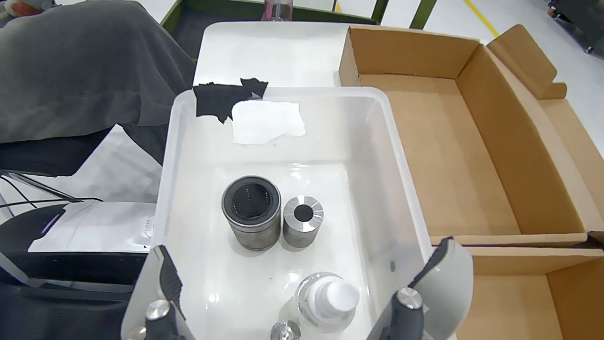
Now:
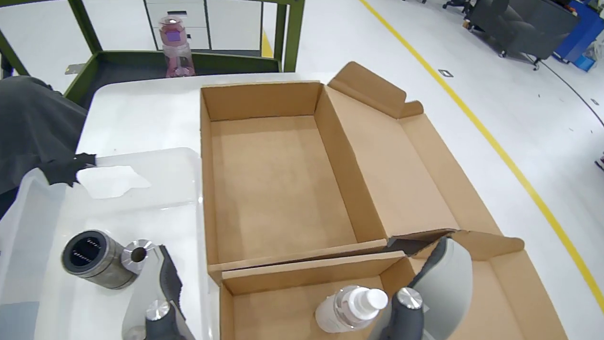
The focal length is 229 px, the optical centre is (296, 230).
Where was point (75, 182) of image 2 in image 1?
[228, 116]
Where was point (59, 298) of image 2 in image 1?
[189, 253]
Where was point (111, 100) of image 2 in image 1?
[225, 39]
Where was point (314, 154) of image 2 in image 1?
[461, 124]
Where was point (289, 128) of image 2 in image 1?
[429, 91]
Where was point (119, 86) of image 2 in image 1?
[231, 25]
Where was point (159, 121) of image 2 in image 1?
[281, 67]
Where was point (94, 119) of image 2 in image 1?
[207, 58]
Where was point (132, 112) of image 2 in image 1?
[250, 54]
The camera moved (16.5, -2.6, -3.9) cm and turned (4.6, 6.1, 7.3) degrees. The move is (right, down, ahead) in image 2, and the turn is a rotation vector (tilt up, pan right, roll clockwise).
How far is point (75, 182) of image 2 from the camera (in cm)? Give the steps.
Same point in image 1: (228, 116)
Lens distortion: too large to triangulate
Depth ≈ 26.5 cm
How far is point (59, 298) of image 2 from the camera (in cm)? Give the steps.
Same point in image 1: (189, 253)
Lens distortion: too large to triangulate
Depth ≈ 27.3 cm
